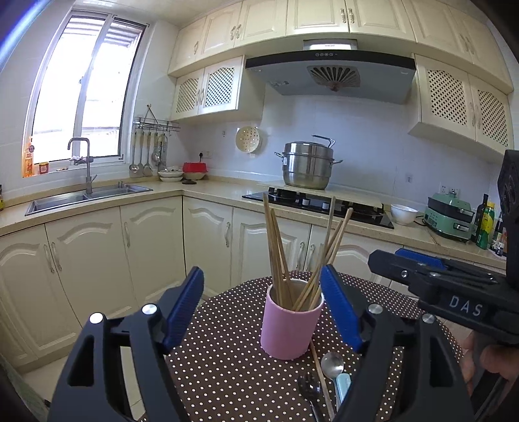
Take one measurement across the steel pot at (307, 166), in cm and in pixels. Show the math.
Physical size ≈ 27.4 cm
Edge pixels: (282, 173), (333, 157)
Size in pixels = sqrt((333 - 282)^2 + (173 - 157)^2) = 53 px
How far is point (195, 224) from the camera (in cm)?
113.8
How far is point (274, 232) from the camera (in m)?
0.289
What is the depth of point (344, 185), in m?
1.150
